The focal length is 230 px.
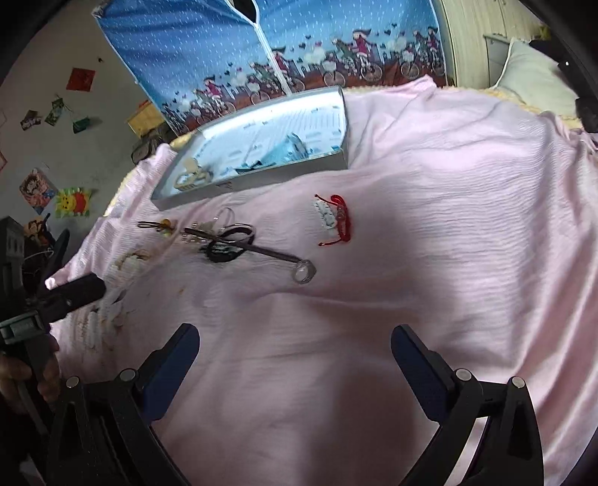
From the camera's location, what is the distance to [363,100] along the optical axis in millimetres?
342

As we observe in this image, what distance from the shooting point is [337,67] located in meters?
0.709

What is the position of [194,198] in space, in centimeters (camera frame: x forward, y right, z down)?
(33.0, -16.0, -9.8)

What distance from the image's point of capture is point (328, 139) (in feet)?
1.001

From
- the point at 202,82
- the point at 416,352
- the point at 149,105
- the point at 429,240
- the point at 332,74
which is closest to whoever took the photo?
the point at 416,352

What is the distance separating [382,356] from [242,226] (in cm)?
20.3

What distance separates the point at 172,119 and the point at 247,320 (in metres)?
1.403

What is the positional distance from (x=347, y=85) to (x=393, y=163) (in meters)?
0.874

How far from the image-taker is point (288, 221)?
0.784ft

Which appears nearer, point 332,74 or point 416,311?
point 416,311

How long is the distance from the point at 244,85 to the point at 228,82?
8.7 centimetres

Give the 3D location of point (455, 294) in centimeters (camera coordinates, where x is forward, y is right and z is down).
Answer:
(13.4, 11.4, 2.4)

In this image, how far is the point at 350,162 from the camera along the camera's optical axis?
0.833 feet

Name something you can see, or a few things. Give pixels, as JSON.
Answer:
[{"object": "pillow", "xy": [535, 79]}, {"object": "ring pin", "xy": [305, 273]}]

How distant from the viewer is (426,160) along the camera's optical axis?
0.210 meters

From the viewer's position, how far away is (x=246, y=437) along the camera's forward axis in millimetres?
123

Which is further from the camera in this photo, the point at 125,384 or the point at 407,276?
the point at 407,276

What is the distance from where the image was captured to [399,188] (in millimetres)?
208
